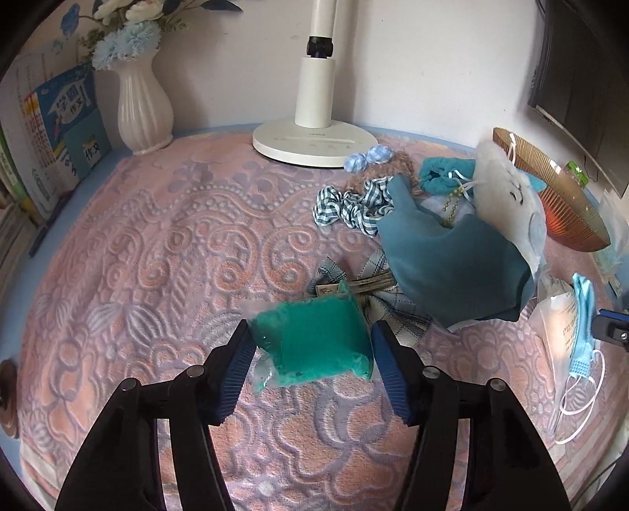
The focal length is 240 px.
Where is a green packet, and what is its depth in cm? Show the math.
Position in the image: (311, 339)
Edge pixels: (260, 347), (368, 328)
Size in the image = sqrt((368 - 260)^2 + (347 - 328)^2) = 110 px
Actual size ≈ 4.9 cm
Depth = focal length * actual size / size in the image = 240 * 4.9 / 110 = 10.7 cm
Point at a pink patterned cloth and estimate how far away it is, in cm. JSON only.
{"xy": [197, 226], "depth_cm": 17.7}
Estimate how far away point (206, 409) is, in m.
0.060
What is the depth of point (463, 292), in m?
0.108
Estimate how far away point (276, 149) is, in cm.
23.1
